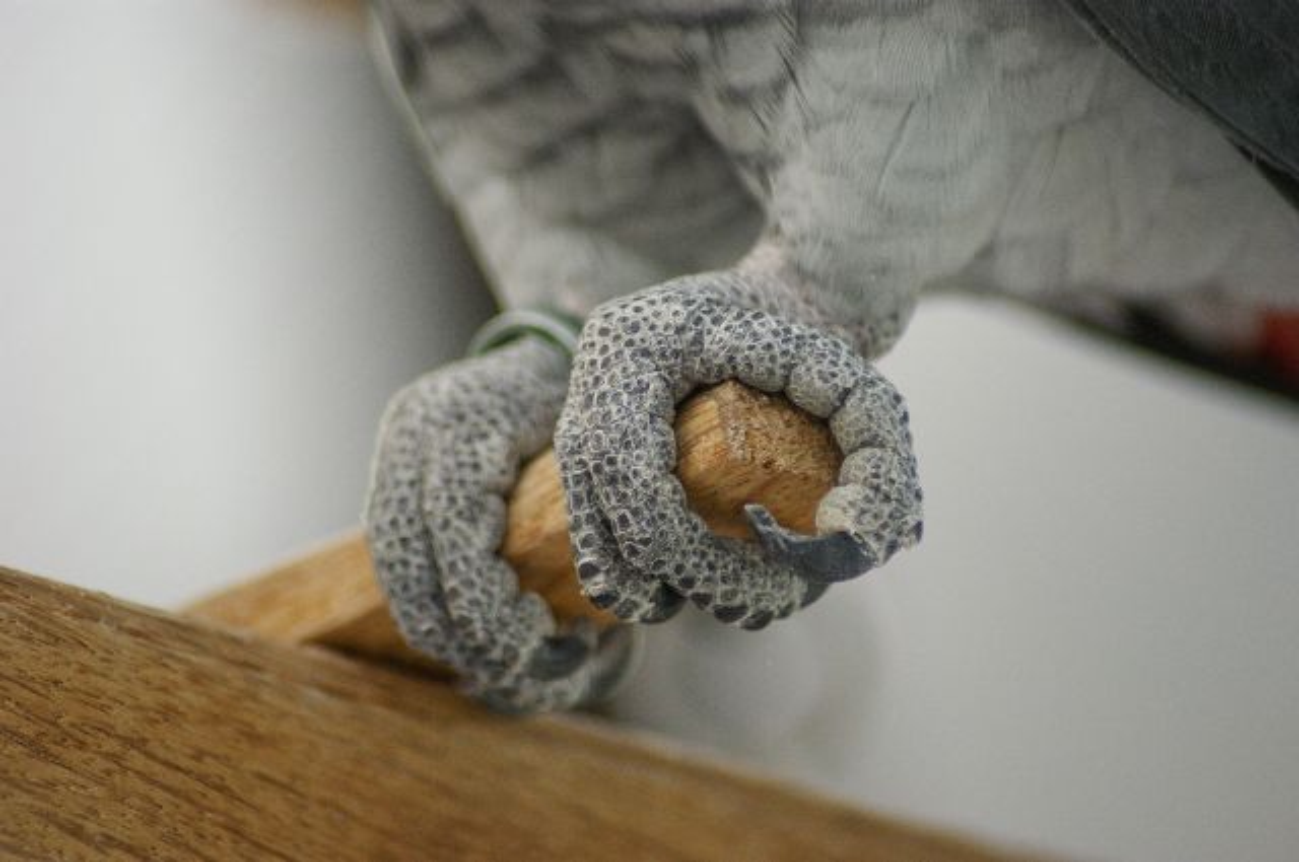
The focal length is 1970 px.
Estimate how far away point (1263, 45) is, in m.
0.212
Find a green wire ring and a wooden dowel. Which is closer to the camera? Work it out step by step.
Green wire ring: at (524, 327), depth ≈ 23.9 cm
Wooden dowel: at (536, 530), depth ≈ 20.5 cm
Compare the depths: 20.5 < 23.9
Answer: wooden dowel
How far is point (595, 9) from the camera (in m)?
0.224
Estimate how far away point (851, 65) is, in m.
0.209
